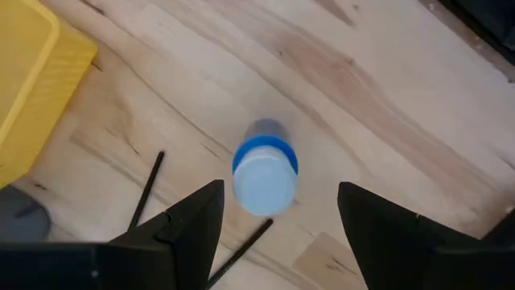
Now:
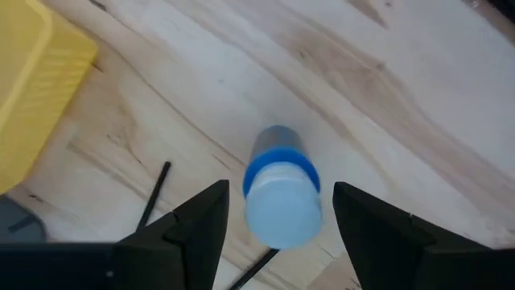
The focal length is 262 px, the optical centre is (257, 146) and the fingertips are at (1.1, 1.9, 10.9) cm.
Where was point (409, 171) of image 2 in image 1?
[380, 156]
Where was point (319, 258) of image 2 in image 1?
[302, 237]
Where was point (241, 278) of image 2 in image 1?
[230, 258]
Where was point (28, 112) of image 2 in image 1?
[35, 106]
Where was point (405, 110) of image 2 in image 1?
[374, 101]
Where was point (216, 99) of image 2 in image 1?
[206, 95]
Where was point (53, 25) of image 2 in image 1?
[59, 29]
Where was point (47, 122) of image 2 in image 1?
[52, 115]
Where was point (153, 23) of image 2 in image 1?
[147, 27]
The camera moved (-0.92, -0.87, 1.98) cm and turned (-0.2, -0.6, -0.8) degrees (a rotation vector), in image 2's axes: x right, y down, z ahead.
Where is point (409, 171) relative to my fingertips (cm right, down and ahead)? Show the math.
Same point in image 1: (380, 156)
Lens distortion: small
Without the rotation = (380, 156) rotated by (0.2, 0.6, 0.8) degrees = (383, 157)
Disparity in x = 383 − 409 = -26 px
Pixels from centre = 383 − 257 = 126 px
Depth = (focal length × move right − pixels from centre × move ahead) ÷ disparity = (262 × (-0.92) − 126 × 1.98) ÷ (-26) = (-241.04 − 249.48) ÷ (-26) = -490.52 ÷ (-26) = 18.9 cm
Right of the camera = (x − centre x) × depth ÷ focal length = (409 − 257) × 18.9 ÷ 262 = 11.0 cm
Down from the camera = (y − centre y) × depth ÷ focal length = (171 − 146) × 18.9 ÷ 262 = 1.8 cm
From the fingertips = (right, down, depth) − fingertips = (11.0, 1.8, 18.9) − (1.1, 1.9, 10.9) = (9.9, -0.1, 8.0) cm
Would the fingertips close on that exact spot? no
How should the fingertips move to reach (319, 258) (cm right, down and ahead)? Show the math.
Same point in image 1: (302, 237)
Lens distortion: small
Without the rotation = (302, 237) rotated by (0.2, 0.6, 0.8) degrees = (304, 237)
Disparity in y = 237 − 258 = -21 px
Pixels from centre = 237 − 146 = 91 px
Depth = (focal length × move down − pixels from centre × move ahead) ÷ disparity = (262 × (-0.87) − 91 × 1.98) ÷ (-21) = (-227.94 − 180.18) ÷ (-21) = -408.12 ÷ (-21) = 19.4 cm
Right of the camera = (x − centre x) × depth ÷ focal length = (319 − 257) × 19.4 ÷ 262 = 4.6 cm
Down from the camera = (y − centre y) × depth ÷ focal length = (258 − 146) × 19.4 ÷ 262 = 8.3 cm
From the fingertips = (right, down, depth) − fingertips = (4.6, 8.3, 19.4) − (1.1, 1.9, 10.9) = (3.5, 6.4, 8.5) cm
Would the fingertips close on that exact spot? no
